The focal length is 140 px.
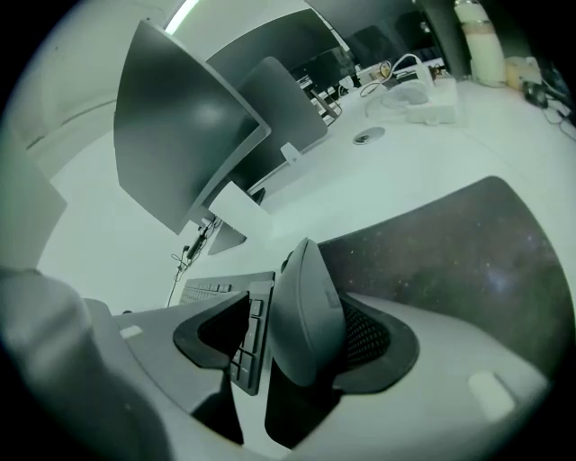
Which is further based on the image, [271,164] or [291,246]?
[271,164]

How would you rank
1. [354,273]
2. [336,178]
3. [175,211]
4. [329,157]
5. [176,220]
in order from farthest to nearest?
[176,220]
[175,211]
[329,157]
[336,178]
[354,273]

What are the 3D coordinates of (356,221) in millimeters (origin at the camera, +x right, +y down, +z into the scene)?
(73, -5, 137)

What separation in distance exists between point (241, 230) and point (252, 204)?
4.7cm

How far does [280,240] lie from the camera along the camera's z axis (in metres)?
0.205

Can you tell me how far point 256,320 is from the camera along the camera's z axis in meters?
0.120

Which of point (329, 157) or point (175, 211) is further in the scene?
point (175, 211)

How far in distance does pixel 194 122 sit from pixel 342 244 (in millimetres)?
257

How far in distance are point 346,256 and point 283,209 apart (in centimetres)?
15.7

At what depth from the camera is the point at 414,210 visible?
0.097 metres

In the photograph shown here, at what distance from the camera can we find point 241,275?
184mm

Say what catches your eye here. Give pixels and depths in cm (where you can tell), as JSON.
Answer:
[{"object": "dark mouse", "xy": [306, 338]}, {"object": "black keyboard", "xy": [253, 335], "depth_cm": 11.1}]

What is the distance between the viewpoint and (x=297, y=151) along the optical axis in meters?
0.347

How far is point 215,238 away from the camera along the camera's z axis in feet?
1.374

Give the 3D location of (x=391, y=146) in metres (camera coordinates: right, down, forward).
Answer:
(0.155, -0.122, 0.160)

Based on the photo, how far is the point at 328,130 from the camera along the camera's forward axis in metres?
0.357

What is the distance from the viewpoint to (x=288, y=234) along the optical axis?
0.200m

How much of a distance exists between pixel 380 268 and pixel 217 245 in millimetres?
398
